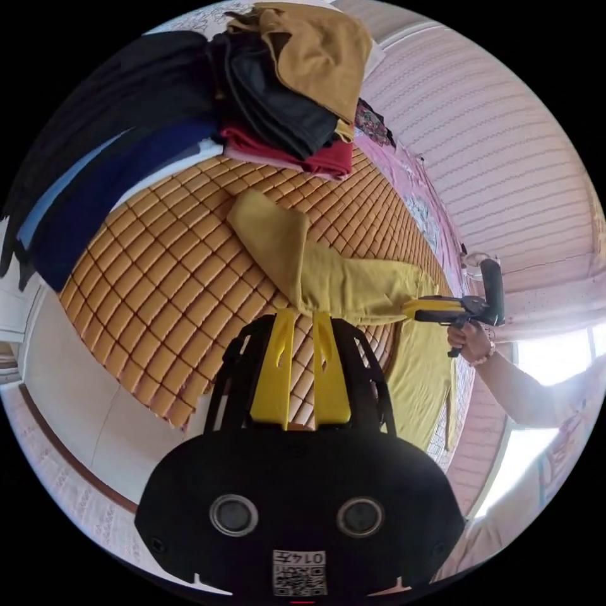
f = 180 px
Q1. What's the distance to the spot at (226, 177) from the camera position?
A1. I'd say 0.238 meters.

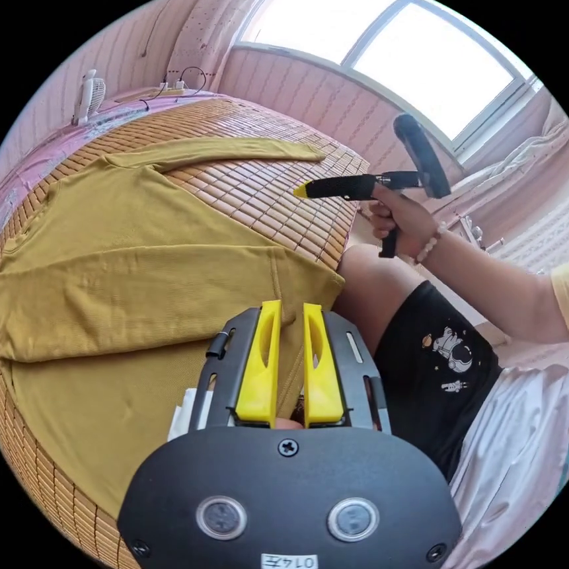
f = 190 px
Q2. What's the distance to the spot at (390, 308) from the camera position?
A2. I'd say 0.284 meters.

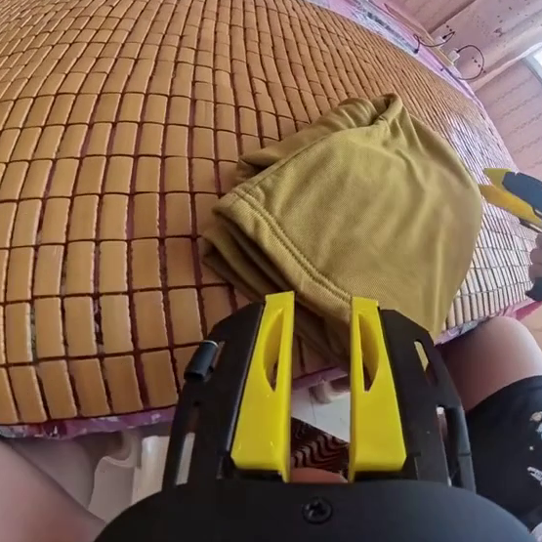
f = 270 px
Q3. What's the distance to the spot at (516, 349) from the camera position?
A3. I'd say 0.332 meters.

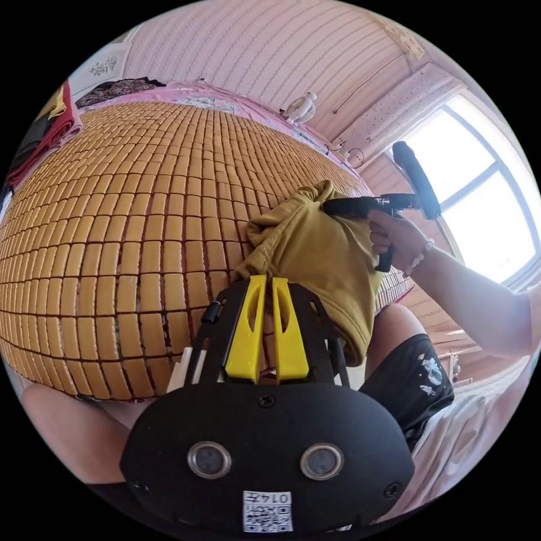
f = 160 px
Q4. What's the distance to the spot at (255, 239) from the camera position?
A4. I'd say 0.234 meters.

